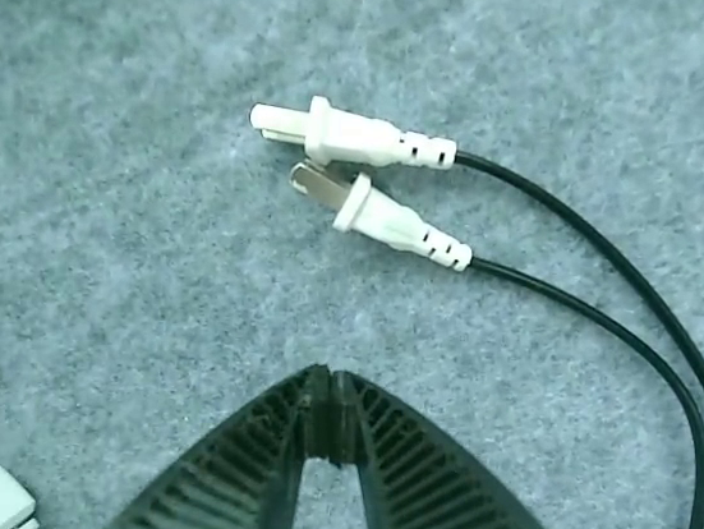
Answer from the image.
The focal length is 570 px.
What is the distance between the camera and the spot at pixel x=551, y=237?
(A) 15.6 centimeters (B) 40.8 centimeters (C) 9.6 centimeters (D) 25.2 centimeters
(A)
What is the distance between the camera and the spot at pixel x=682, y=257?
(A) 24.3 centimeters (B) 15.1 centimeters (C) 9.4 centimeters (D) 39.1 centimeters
(B)
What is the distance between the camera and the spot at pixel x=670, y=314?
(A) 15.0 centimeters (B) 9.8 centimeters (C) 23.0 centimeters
(A)
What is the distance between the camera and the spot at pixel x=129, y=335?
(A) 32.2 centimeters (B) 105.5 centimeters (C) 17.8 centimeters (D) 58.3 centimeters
(C)
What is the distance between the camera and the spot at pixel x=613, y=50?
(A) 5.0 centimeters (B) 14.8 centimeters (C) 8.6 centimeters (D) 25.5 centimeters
(B)
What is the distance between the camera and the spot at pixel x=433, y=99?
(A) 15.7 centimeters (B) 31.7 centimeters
(A)
